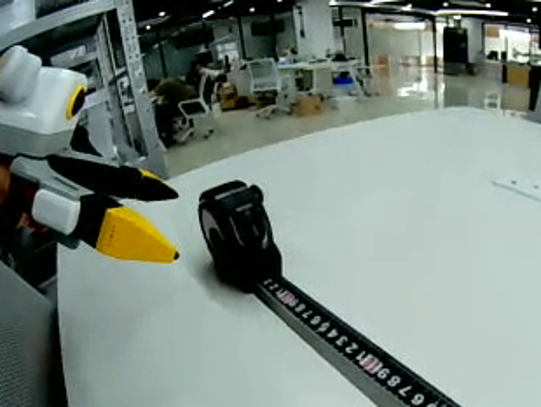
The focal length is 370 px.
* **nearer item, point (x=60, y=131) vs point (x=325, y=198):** point (x=60, y=131)
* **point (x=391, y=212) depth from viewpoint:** 41.7 cm
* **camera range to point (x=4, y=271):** 33.0 cm
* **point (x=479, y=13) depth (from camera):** 474.4 cm
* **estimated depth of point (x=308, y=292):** 30.3 cm
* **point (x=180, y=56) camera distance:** 534.1 cm
